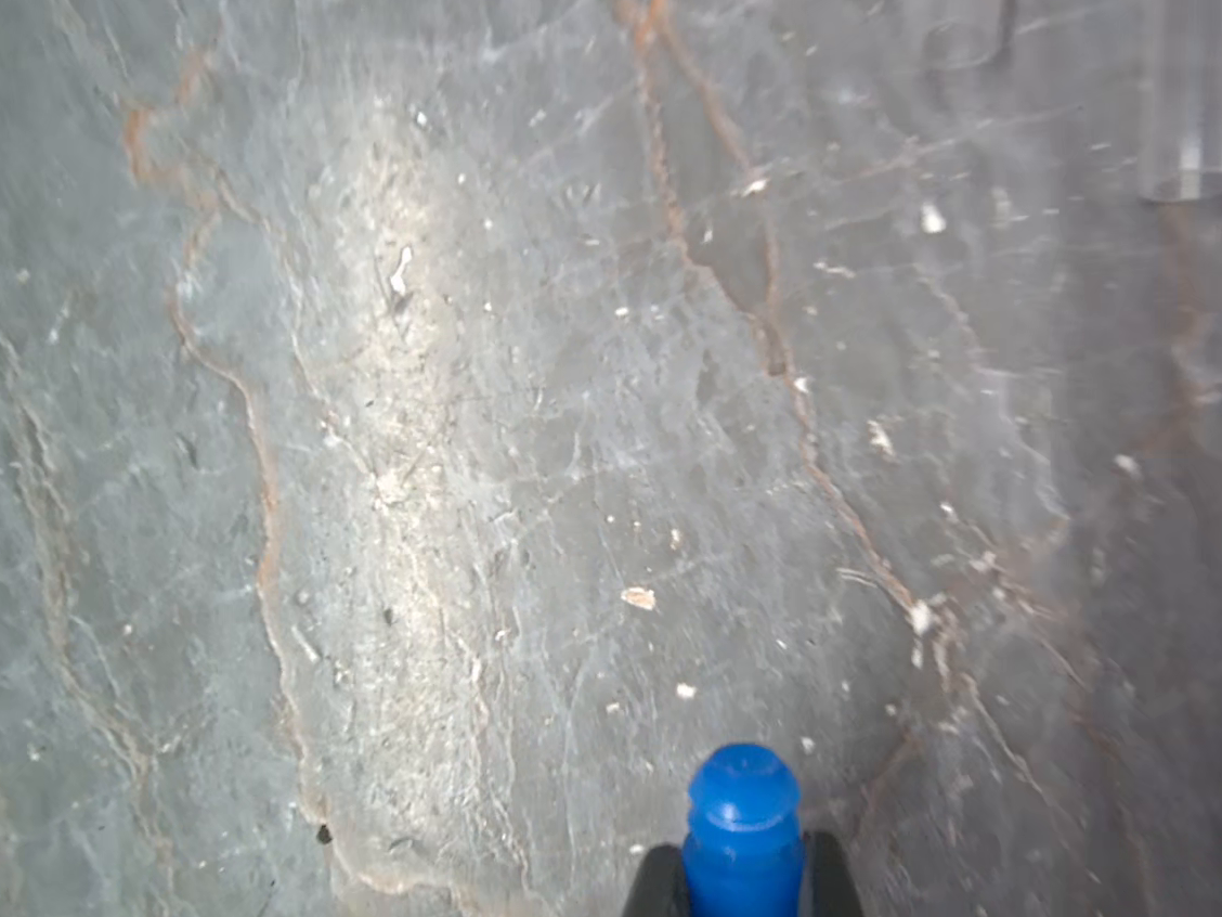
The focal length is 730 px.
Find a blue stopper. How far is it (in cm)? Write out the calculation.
Position in the image: (741, 855)
Edge pixels: (683, 860), (803, 860)
Apparent span = 803 − 683 = 120 px
Actual span ≈ 1.5 cm
Depth = focal length × actual span / apparent span = 730 × 1.5 / 120 = 9.1 cm
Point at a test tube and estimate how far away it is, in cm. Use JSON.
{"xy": [1196, 61], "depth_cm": 14.0}
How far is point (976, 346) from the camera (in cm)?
14.1
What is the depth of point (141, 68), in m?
0.14
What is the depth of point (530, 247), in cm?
14.1
